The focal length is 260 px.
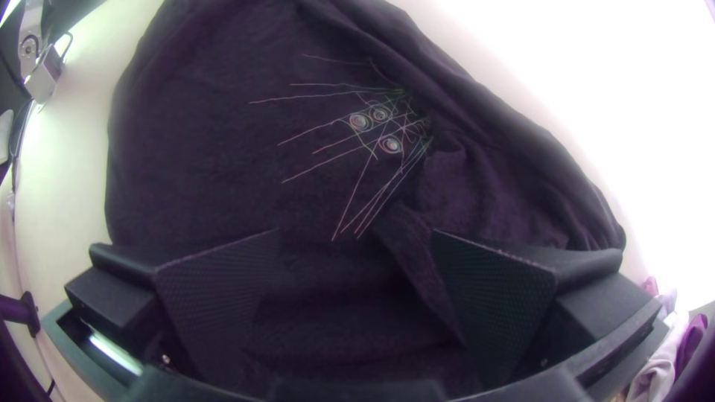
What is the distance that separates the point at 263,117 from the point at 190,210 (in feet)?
0.28

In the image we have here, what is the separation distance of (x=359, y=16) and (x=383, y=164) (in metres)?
0.16

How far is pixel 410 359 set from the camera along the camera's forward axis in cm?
11.6

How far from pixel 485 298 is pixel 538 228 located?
0.408 ft

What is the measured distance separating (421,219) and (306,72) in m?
0.15

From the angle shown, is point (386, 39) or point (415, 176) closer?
point (415, 176)

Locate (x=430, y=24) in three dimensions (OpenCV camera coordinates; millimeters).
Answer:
(90, -182, 274)

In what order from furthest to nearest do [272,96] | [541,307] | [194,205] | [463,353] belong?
[272,96], [194,205], [463,353], [541,307]

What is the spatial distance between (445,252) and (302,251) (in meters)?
0.08

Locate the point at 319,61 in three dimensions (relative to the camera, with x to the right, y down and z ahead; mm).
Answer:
(-35, -97, 211)

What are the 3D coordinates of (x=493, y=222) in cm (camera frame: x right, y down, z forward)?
(8.7, 3.3, 14.6)

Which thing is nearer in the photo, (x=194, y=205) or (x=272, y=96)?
(x=194, y=205)

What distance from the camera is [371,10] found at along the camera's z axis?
0.23 metres

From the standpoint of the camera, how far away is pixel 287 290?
13.0cm

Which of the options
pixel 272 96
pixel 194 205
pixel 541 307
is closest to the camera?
pixel 541 307

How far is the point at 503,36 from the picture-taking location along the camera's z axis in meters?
0.31

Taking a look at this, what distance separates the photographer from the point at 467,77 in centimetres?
20.6

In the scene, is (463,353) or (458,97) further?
(458,97)

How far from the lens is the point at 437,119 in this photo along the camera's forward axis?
188mm

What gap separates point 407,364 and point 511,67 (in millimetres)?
341

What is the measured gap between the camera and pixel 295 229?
5.79 inches

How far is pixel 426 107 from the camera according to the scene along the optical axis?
19.5 cm

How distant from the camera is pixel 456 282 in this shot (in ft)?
0.28
